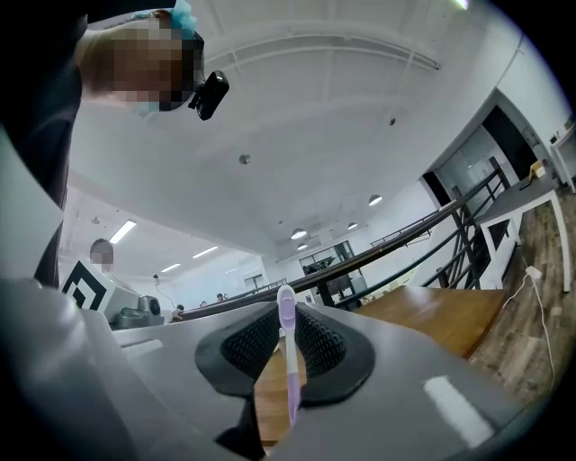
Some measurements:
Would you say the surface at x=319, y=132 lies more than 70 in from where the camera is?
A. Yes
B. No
A.

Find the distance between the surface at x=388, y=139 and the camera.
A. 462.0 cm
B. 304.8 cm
B.

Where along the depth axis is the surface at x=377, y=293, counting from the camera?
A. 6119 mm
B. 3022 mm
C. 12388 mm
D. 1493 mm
A.

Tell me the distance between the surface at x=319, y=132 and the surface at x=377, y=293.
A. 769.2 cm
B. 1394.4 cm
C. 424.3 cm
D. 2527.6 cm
A.

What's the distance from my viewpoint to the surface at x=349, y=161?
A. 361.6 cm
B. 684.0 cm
A.

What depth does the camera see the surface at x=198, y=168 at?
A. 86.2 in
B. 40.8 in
A.

